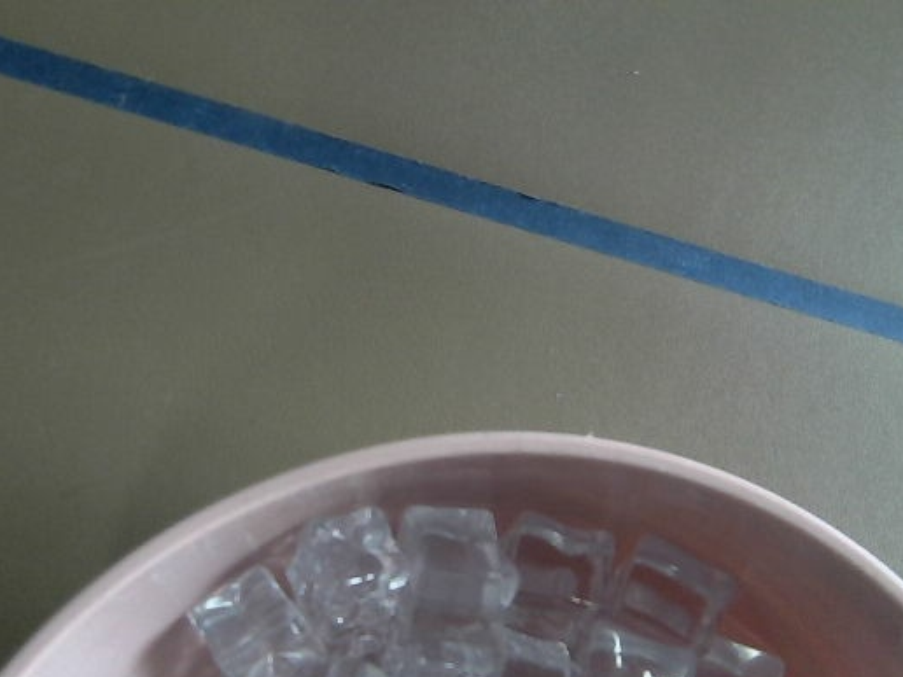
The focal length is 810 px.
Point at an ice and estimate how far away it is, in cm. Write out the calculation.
Pixel: (350, 572)
Edges: (303, 608), (403, 558)
Apparent size = sqrt((403 - 303)^2 + (608 - 558)^2) = 112 px
Actual size ≈ 2.3 cm
Distance from the camera = focal length * actual size / apparent size = 810 * 2.3 / 112 = 16.6 cm
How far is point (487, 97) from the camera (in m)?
0.232
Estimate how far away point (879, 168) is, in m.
0.240
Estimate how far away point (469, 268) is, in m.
0.229
